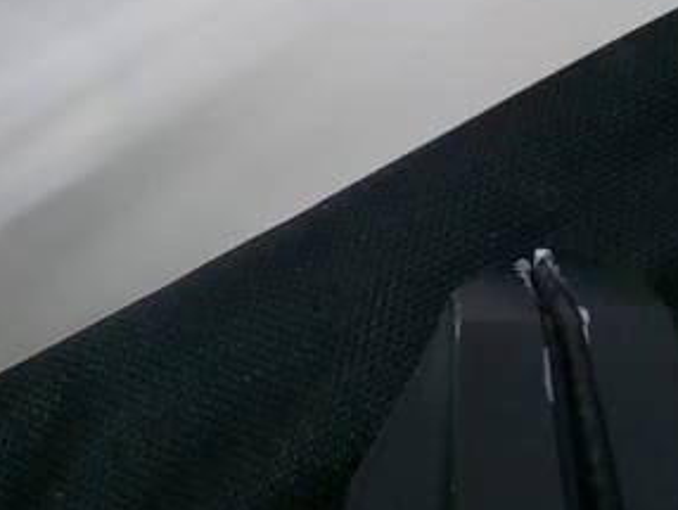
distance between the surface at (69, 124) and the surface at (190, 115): 1.0 inches
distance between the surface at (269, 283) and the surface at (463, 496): 2.3 inches
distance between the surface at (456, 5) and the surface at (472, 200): 2.4 inches
